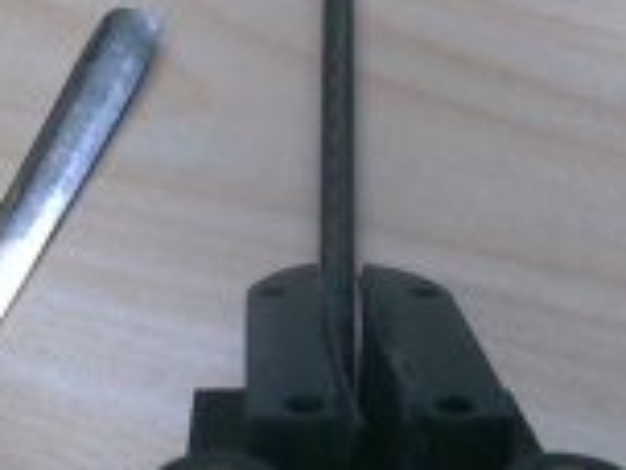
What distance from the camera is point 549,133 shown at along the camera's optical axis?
0.439 ft

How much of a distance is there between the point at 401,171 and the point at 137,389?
0.159 ft

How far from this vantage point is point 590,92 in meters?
0.138

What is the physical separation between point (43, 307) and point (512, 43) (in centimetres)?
8.1

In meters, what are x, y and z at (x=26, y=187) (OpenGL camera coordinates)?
(-0.042, 0.007, -0.128)

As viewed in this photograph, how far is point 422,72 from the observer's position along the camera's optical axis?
13.9cm

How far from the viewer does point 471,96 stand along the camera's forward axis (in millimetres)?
137

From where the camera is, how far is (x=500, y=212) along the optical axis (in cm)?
12.7

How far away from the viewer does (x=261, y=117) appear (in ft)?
0.443

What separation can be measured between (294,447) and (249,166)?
2.59 inches

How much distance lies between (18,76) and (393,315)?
8.2 cm

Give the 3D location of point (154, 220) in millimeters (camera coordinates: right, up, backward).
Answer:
(-23, 2, -126)

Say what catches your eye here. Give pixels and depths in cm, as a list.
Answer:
- thin black chopstick (339,59): 13.9 cm

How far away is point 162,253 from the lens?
12.4 cm

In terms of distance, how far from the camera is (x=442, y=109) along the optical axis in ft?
0.446
